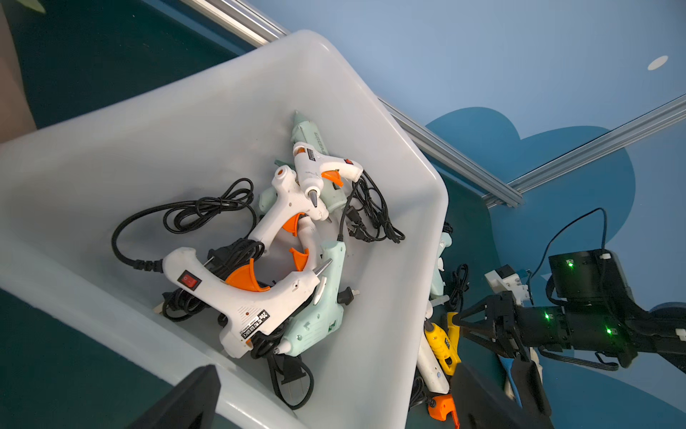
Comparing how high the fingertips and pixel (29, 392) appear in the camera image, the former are higher.
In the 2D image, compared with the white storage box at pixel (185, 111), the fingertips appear lower.
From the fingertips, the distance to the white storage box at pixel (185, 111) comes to 20.8 cm.
